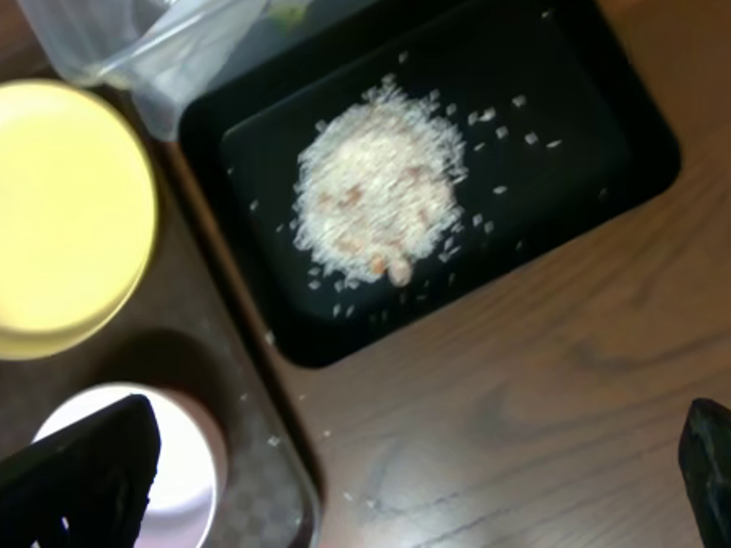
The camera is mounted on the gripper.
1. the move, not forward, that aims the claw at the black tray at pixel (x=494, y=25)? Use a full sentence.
Relative to where the gripper currently aims, the black tray lies 5.4 cm to the right and 6.2 cm up.
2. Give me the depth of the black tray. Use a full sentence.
From where the picture was taken, the black tray is about 36.1 cm away.
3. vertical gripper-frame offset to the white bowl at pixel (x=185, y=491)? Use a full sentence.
The up/down offset of the white bowl at pixel (x=185, y=491) from the tool axis, in the gripper's frame, is 22.0 cm down.
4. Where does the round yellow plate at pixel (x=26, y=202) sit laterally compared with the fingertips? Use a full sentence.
Laterally, the round yellow plate lies away from the gripper tips by 27.5 cm to the left.
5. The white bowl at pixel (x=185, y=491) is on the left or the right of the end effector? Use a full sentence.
In this image, the white bowl at pixel (x=185, y=491) sits on the gripper's left.
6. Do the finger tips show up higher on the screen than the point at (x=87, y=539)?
Yes.
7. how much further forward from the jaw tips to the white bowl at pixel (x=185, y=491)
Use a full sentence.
Along the tool axis, the white bowl at pixel (x=185, y=491) sits beyond the tool tip by 18.0 cm.
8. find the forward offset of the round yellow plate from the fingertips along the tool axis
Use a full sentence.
Looking down the gripper's axis, the fingertips are behind the round yellow plate by 27.9 cm.
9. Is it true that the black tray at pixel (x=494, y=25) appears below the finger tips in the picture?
No.
